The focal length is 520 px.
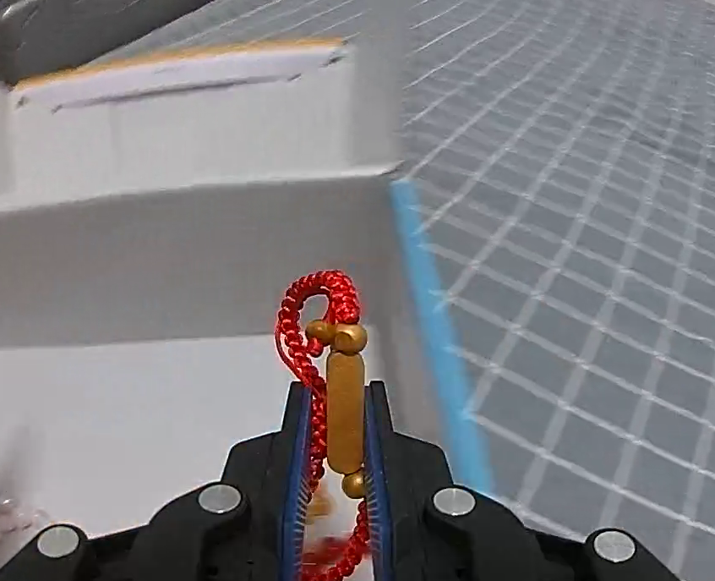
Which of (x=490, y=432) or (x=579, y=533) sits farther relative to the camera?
(x=490, y=432)

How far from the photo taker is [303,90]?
1.458 feet

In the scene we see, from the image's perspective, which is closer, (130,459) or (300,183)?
(300,183)

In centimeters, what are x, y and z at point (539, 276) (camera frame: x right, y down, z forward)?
(13.4, -0.9, 36.5)

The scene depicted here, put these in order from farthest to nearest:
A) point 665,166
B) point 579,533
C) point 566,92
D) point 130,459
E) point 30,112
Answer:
point 566,92
point 665,166
point 30,112
point 130,459
point 579,533

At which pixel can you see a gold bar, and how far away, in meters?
(347, 415), 0.107 meters

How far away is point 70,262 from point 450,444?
0.225 meters

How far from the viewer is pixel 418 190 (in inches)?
17.06

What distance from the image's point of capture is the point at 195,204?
24.4 cm

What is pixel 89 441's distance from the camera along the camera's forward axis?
0.273 metres

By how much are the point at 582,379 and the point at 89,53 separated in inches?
32.89

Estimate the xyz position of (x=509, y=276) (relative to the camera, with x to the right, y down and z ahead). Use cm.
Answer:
(10.9, -0.9, 36.4)

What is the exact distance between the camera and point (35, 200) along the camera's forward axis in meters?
0.231

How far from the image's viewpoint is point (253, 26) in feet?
2.337

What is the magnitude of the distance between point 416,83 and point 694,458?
1.628 ft

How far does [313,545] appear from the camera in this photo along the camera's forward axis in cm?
24.1

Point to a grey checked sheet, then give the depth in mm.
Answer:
(667, 229), 411 mm

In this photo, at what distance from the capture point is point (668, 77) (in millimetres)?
631

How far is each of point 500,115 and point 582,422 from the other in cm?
37.1
